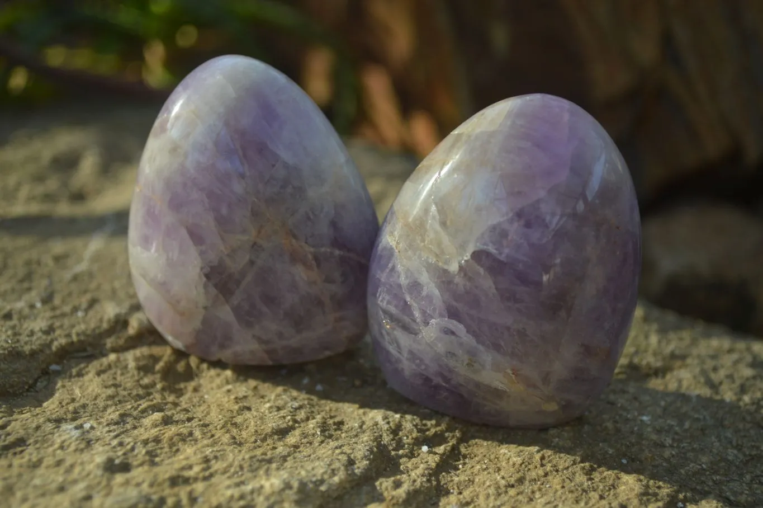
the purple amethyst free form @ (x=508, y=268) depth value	25.3 cm
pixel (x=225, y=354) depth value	28.4 cm
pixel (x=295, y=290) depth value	27.6 cm
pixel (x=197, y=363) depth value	29.1 cm
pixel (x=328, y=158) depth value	27.4 cm
